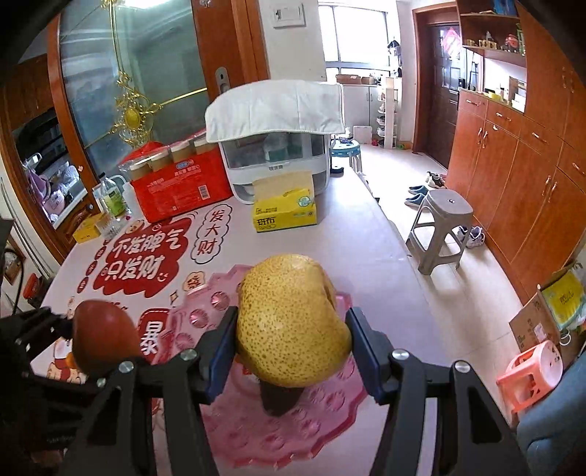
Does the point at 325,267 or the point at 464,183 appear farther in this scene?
the point at 464,183

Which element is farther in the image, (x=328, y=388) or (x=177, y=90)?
(x=177, y=90)

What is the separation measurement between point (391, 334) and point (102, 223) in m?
0.872

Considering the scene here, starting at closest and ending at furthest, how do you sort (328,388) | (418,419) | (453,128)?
(418,419) < (328,388) < (453,128)

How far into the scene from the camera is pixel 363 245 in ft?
1.409

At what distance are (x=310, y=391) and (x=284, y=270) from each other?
0.212m

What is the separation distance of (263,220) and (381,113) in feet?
9.808

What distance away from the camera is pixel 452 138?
1871mm

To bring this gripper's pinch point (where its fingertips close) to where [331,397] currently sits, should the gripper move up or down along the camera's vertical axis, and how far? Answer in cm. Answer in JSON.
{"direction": "down", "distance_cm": 12.9}

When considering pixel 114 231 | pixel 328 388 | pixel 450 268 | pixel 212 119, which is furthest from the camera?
pixel 450 268

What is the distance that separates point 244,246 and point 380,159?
2495 mm

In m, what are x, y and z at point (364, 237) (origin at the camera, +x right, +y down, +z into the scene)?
(0.146, -0.030, 0.443)

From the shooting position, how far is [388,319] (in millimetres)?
312

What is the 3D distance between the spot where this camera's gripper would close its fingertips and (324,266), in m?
0.282

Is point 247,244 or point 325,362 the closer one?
point 325,362

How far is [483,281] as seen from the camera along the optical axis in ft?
3.508

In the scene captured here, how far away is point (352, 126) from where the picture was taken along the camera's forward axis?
2.753 metres

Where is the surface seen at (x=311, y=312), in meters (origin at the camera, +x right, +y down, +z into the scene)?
(0.008, 0.026, 0.094)

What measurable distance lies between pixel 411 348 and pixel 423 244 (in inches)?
50.00

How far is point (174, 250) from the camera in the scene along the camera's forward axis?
48.9 centimetres

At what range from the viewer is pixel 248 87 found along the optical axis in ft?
1.280

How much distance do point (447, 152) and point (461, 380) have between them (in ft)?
9.779

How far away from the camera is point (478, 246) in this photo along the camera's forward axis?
4.182ft

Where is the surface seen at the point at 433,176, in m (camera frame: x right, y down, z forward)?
(1.404, -0.757, 1.840)

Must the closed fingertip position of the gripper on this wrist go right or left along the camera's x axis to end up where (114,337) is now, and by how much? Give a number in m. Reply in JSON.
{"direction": "left", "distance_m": 0.127}

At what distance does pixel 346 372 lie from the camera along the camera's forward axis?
22.7 cm

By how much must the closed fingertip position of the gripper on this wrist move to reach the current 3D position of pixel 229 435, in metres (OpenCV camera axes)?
(-0.074, 0.171, 0.053)
